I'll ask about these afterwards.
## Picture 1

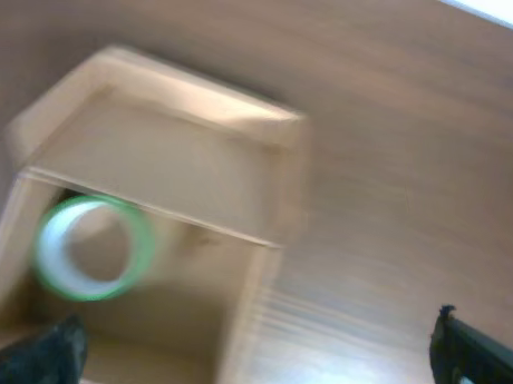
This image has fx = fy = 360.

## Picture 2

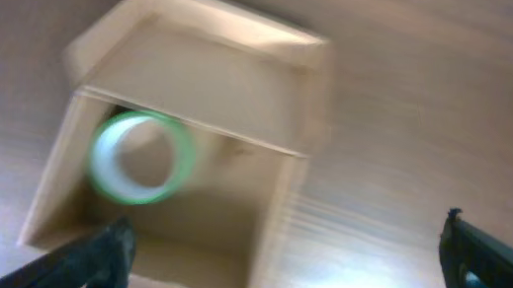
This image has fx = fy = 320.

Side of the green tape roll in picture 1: left.
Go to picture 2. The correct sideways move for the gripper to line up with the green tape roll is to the left.
